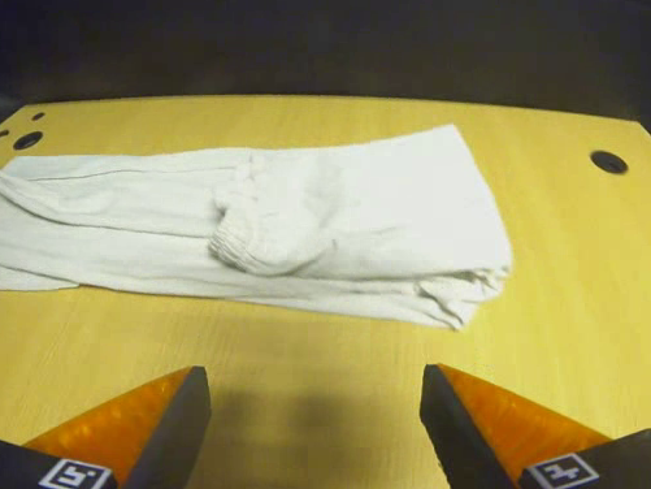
<question>The surface at x=506, y=259 is how far from the camera?</question>
<answer>~300 millimeters</answer>
<question>Can you tell how far the surface at x=191, y=74 is from the camera?</question>
<answer>~515 millimeters</answer>
<question>How far does the surface at x=602, y=105 sit from the surface at x=506, y=259?</question>
<answer>~427 millimeters</answer>
<question>In this picture, how far from the camera is the surface at x=602, y=105?</question>
<answer>~500 millimeters</answer>
<question>distance camera the surface at x=140, y=381</question>
<answer>~273 millimeters</answer>
<question>Can you measure the surface at x=308, y=40 to the surface at x=285, y=276?</question>
<answer>~337 millimeters</answer>
<question>Quick one: depth of the surface at x=285, y=276?</question>
<answer>~326 millimeters</answer>
